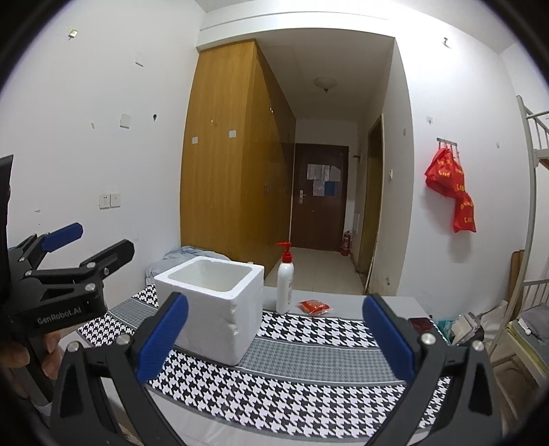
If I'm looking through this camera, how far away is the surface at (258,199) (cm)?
204 centimeters
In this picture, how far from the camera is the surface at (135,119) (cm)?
104 centimeters
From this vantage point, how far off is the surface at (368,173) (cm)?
260 centimeters
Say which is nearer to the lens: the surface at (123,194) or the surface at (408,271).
The surface at (123,194)
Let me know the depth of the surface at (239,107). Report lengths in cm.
146 centimeters
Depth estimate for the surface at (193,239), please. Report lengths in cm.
176 centimeters
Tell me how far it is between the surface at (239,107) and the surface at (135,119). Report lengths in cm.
83 centimeters
